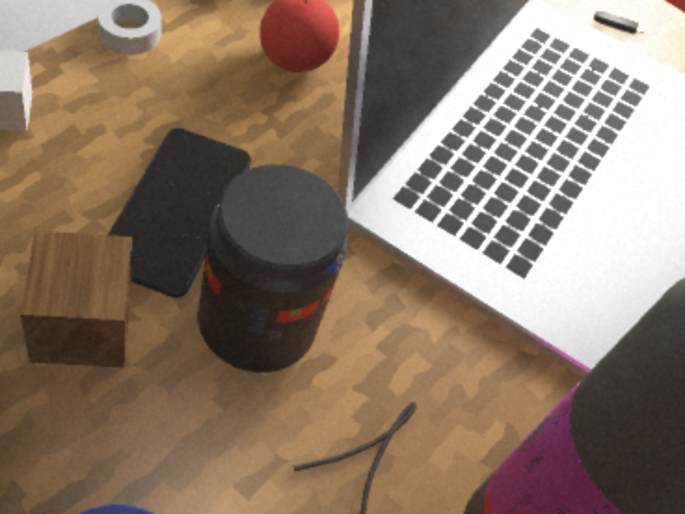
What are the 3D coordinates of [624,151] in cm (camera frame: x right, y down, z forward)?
(22.6, -8.6, 73.8)

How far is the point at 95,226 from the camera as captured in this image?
1.979 feet

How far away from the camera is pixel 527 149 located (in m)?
0.716

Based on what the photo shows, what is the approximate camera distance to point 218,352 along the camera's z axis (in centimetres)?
55.4

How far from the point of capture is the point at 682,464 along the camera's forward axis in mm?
352

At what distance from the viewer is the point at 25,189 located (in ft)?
1.996

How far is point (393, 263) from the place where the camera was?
0.640 m

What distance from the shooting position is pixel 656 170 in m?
0.733

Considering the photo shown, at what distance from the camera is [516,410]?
592 mm

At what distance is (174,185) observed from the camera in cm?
62.8
